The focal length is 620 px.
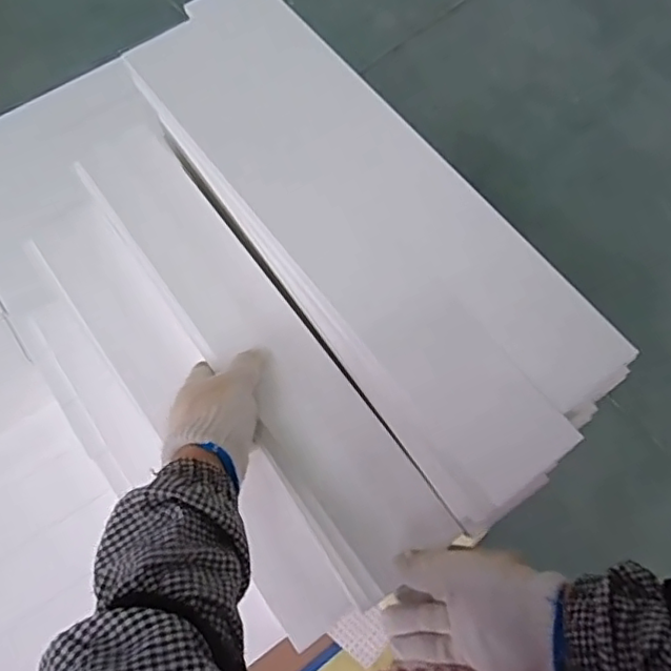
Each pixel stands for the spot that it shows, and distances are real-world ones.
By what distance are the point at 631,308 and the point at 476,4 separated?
3.337ft

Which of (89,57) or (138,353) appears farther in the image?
(89,57)

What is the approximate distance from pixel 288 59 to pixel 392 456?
15.63 inches

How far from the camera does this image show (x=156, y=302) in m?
0.66

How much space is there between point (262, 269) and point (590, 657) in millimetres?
402

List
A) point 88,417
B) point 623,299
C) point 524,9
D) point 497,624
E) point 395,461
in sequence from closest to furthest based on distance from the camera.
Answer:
point 497,624, point 395,461, point 88,417, point 623,299, point 524,9

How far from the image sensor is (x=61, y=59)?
2005 millimetres

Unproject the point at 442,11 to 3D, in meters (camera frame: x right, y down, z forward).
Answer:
(0.342, -1.040, 2.002)

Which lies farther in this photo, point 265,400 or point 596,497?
point 596,497

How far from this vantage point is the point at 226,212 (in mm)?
610

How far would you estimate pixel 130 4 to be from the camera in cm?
202.9

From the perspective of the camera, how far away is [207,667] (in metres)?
0.31

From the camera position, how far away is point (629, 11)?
205.7 cm

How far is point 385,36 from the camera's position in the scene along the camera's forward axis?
203.4cm

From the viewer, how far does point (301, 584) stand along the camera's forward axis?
21.69 inches

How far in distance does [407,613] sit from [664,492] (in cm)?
111.4

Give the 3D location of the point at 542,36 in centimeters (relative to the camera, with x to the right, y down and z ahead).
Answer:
(62.3, -90.2, 188.2)

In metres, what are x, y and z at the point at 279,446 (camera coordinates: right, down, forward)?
(-0.047, 0.093, 0.525)

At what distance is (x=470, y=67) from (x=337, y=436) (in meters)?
1.68

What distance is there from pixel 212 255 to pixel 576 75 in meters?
1.72

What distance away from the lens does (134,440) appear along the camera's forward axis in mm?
772

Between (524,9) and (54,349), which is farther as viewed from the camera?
(524,9)

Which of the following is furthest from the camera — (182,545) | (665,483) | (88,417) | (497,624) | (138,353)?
(665,483)
